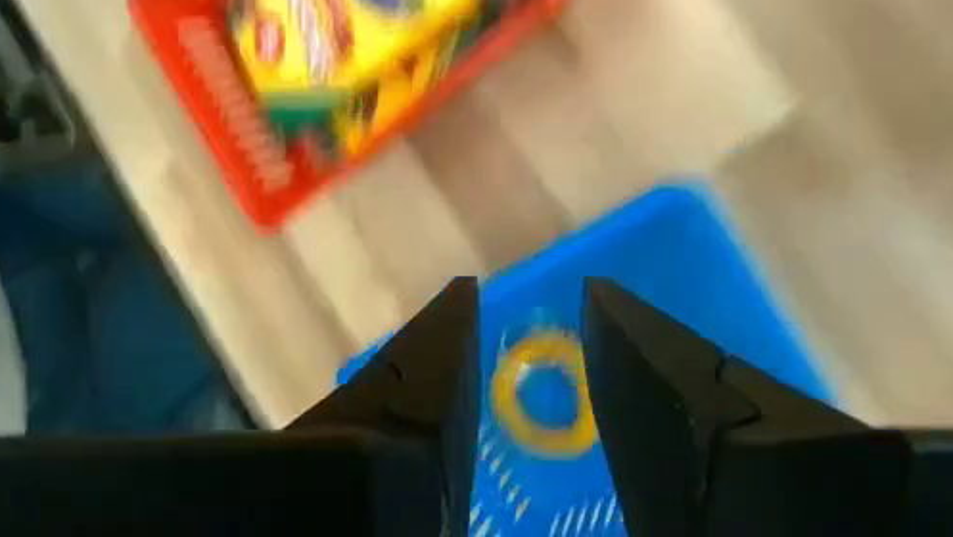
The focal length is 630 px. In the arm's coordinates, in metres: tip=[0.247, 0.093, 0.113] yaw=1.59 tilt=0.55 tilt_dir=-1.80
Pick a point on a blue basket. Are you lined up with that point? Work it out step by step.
Blue basket: pixel (658, 246)
Going straight down, the gripper lands at: (653, 211)
Error right in the picture ~ -0.012 m
Error up in the picture ~ -0.027 m
Picture right, in the arm's axes = (cos(yaw), sin(yaw)) = (cos(1.59), sin(1.59)) = (-0.019, 1.000)
Picture up, in the arm's axes = (-sin(yaw), cos(yaw)) = (-1.000, -0.019)
Move = error right * picture right + error up * picture up = -0.012 * (-0.019, 1.000) + (-0.027) * (-1.000, -0.019) = (0.027, -0.011) m
Target = tip + move = (0.247, 0.093) + (0.027, -0.011) = (0.274, 0.082) m
Distance to move = sqrt(0.027**2 + (-0.011)**2) = 0.029 m
Lined up (within 0.02 m)? 0.029 >= 0.02, so no
